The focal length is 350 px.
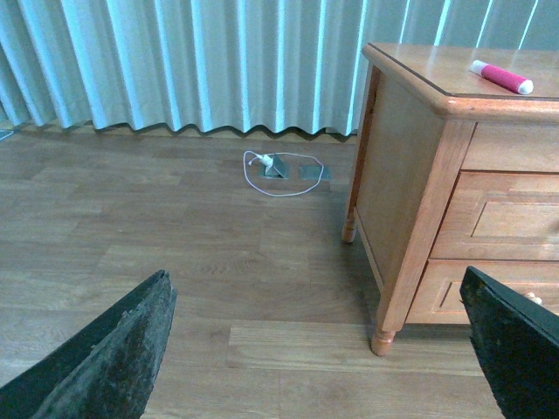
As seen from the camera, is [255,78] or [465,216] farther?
[255,78]

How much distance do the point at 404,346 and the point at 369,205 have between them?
30.1cm

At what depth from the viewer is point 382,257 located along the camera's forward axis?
2.169 feet

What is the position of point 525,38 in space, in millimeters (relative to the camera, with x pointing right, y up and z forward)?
(894, 638, 1255)

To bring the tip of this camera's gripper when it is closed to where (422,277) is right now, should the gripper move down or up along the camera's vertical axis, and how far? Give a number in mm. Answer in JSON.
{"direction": "down", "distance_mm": 78}

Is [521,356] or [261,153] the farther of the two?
[261,153]

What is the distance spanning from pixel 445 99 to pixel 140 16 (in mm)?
1343

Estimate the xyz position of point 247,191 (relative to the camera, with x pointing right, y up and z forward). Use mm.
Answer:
(-109, 79, 1208)

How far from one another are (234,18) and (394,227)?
3.700 ft

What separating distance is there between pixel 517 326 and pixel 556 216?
53.1 cm

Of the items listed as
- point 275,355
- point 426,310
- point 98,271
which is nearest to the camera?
point 426,310

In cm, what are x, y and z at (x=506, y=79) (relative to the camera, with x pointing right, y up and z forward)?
(27.1, 16.1, 41.2)

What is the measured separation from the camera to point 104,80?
1460 millimetres

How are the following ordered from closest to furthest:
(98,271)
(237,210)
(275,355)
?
1. (275,355)
2. (98,271)
3. (237,210)

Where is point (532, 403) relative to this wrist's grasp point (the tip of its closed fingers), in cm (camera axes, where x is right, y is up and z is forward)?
(4.5, -1.9, -2.8)

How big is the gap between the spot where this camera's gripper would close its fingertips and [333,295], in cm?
75.3

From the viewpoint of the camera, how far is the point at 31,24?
128.6 cm

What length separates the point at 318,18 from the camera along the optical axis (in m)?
1.325

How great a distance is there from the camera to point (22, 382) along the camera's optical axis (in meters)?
0.061

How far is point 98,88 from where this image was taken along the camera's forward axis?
1.477 m

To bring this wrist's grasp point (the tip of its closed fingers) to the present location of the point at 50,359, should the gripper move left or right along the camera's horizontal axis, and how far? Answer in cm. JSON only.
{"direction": "left", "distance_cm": 5.2}

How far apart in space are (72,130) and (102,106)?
20.8 cm

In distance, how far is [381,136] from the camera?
26.40 inches

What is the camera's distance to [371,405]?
60.4 cm

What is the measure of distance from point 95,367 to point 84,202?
1192 mm

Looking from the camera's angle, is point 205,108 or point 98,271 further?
point 205,108

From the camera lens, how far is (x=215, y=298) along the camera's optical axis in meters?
0.804
